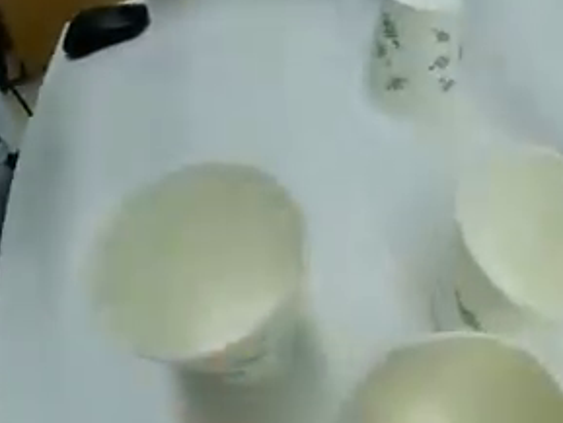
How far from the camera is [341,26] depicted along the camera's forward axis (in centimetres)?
35.3

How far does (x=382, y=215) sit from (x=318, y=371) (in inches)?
3.75

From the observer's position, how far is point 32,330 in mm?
207

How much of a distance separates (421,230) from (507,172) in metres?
0.087

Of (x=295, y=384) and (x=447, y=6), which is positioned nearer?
(x=295, y=384)

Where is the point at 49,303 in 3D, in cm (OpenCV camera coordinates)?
(-14.3, 5.1, 21.6)

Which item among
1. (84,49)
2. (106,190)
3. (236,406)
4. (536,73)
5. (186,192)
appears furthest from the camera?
(84,49)

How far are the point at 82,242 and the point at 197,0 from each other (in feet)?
1.034

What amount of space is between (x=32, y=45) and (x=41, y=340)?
76.31 inches

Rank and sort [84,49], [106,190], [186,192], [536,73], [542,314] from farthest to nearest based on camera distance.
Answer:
1. [84,49]
2. [536,73]
3. [106,190]
4. [186,192]
5. [542,314]

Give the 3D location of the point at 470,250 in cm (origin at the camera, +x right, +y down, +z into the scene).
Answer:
(6.0, 1.2, 12.0)

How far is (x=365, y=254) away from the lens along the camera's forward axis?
21.3 centimetres

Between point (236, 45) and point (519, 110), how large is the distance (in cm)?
24.6

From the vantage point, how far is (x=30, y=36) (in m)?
1.529

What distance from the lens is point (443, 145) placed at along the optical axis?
255mm

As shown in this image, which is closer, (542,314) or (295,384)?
(542,314)

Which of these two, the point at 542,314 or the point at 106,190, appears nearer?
the point at 542,314

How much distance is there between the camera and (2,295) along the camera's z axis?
22.4 cm

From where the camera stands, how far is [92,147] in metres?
0.290

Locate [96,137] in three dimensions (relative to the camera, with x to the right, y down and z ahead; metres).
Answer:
(-0.147, -0.059, 0.296)

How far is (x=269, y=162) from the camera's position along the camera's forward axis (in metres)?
0.258

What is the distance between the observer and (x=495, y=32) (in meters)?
0.344

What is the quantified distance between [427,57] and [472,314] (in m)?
0.166
